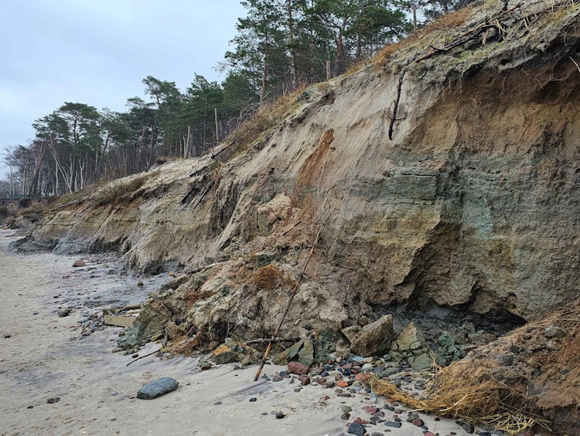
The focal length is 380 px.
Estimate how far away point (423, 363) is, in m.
3.70
